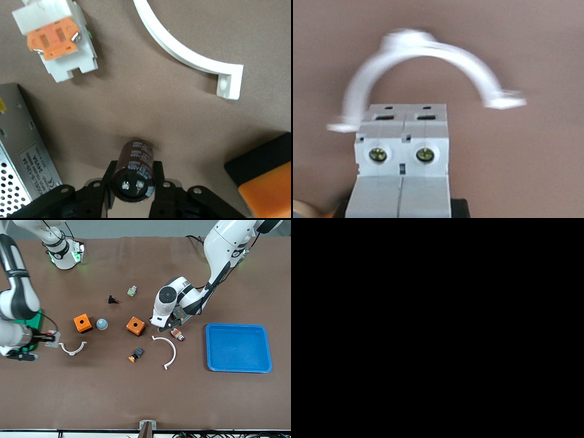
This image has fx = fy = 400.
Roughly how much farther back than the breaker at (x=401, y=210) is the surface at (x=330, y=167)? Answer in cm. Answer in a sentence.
The depth offset of the surface at (x=330, y=167) relative to the breaker at (x=401, y=210) is 23.1 centimeters.

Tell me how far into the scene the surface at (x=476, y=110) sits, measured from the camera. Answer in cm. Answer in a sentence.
Seen from the camera, the surface at (x=476, y=110) lies at a depth of 33.8 centimeters.

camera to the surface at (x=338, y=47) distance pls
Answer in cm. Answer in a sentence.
From the lens, the surface at (x=338, y=47) is about 31.9 centimeters away.

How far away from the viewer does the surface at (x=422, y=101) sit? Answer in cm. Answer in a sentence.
From where the picture was taken, the surface at (x=422, y=101) is about 33.7 centimeters away.

